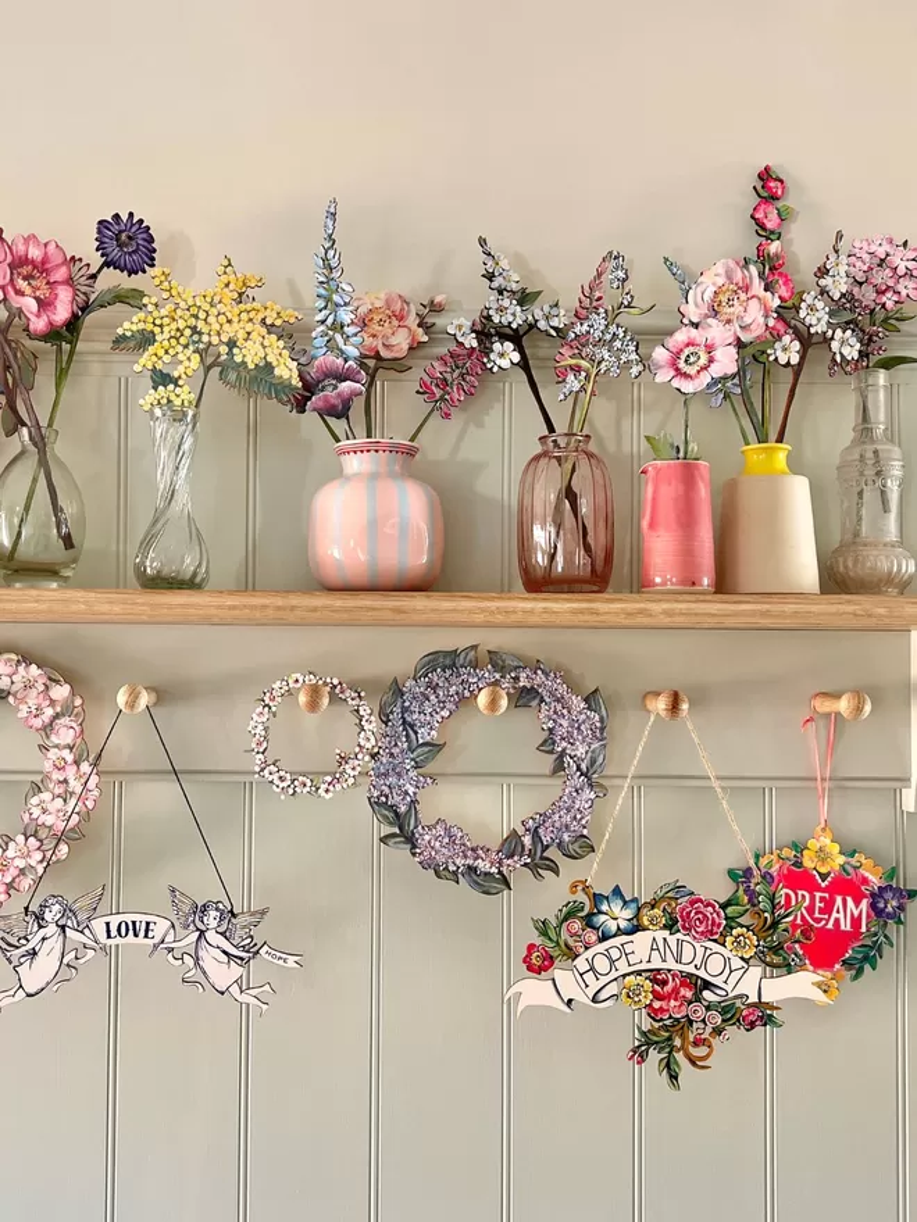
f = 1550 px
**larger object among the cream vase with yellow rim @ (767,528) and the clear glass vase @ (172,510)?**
The clear glass vase

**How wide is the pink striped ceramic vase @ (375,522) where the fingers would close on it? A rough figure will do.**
Approximately 0.1 metres

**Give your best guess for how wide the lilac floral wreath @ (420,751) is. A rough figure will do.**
Approximately 0.2 metres

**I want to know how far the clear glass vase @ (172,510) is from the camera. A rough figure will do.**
Approximately 1.3 metres

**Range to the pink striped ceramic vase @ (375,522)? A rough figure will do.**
Approximately 1.3 metres

